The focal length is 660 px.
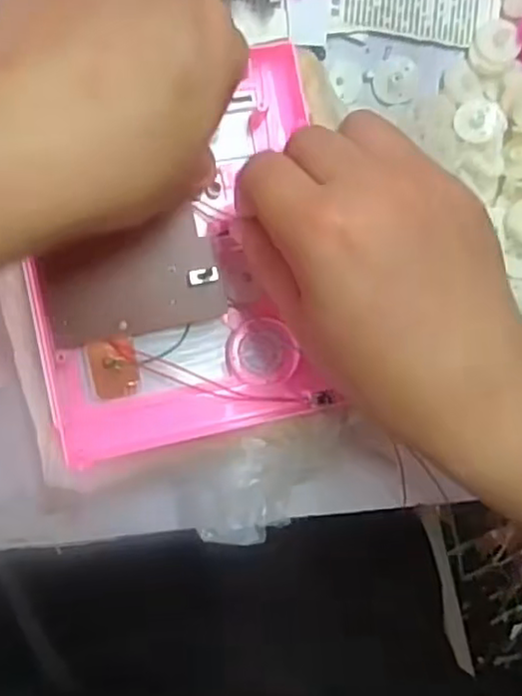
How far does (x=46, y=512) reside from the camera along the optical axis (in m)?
0.32

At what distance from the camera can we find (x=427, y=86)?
34.2 centimetres

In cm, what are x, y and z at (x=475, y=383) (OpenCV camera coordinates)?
(6.8, 1.1, 21.7)

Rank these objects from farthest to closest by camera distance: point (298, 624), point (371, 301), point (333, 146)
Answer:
point (298, 624) > point (333, 146) > point (371, 301)

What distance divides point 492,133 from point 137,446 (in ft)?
0.78

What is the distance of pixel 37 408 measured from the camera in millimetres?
274

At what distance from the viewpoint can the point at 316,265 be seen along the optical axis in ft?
0.70

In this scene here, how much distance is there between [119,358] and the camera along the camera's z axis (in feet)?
0.93

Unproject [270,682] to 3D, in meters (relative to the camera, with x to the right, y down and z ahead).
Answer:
(0.005, 0.207, 0.426)

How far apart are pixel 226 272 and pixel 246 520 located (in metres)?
0.11

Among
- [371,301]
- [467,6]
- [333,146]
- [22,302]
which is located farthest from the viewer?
[467,6]

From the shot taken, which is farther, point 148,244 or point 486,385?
point 148,244

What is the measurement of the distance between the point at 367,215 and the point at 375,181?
1.6 centimetres

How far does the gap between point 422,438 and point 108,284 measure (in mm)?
139

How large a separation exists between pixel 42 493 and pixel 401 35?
0.954 feet

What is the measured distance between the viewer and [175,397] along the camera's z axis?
29.2 centimetres

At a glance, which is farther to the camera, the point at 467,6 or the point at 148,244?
the point at 467,6

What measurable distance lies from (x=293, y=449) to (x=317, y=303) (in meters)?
0.11

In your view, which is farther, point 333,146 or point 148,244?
point 148,244

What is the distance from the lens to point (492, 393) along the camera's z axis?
0.22 metres

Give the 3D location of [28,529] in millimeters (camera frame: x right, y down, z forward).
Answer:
(-112, 87, 315)

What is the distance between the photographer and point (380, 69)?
33.6cm

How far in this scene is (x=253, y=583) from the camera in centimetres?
44.5
